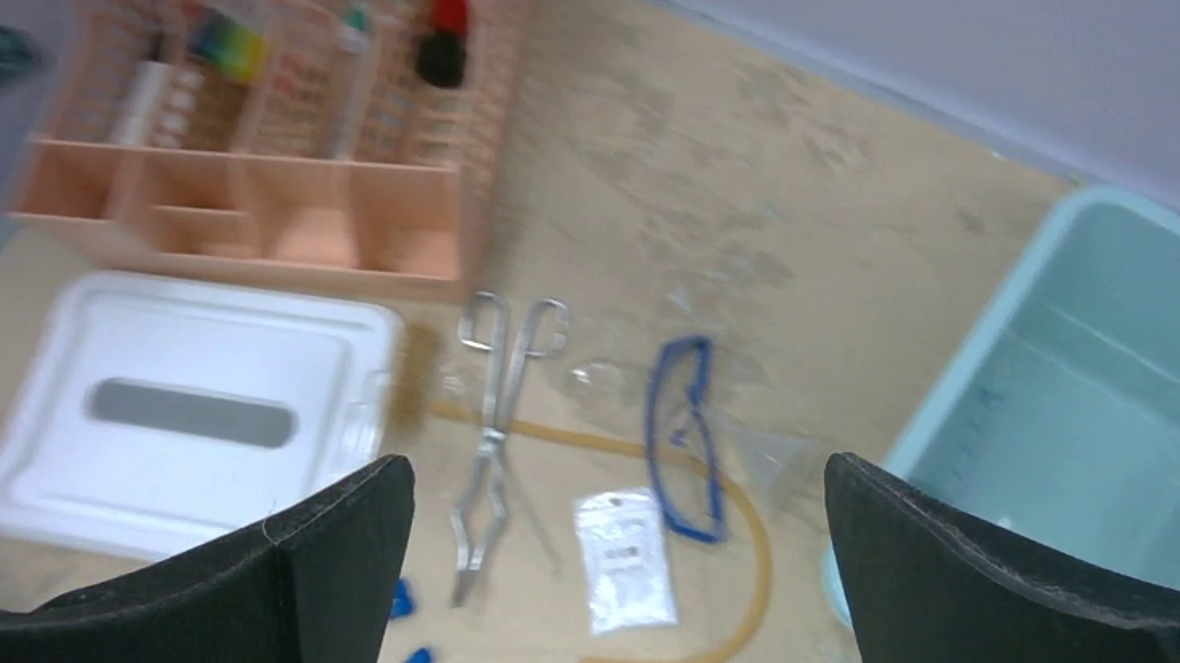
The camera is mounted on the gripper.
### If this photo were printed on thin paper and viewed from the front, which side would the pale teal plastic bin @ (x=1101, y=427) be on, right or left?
right

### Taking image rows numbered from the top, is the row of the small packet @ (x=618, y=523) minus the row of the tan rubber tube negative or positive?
negative

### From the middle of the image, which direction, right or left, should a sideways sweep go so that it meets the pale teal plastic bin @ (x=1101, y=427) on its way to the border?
right

